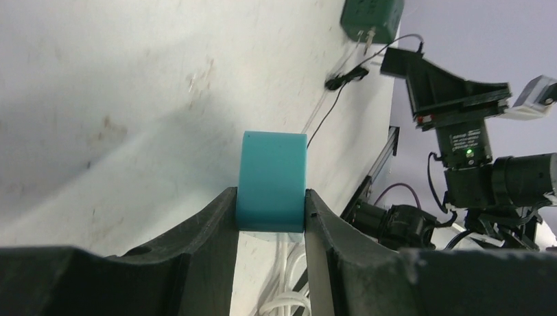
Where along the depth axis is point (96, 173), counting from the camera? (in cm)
16.0 cm
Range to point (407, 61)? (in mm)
368 mm
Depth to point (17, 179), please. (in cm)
13.2 cm
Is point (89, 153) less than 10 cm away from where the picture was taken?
Nope
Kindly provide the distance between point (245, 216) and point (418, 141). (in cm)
76.1 cm
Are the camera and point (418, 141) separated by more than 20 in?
Yep
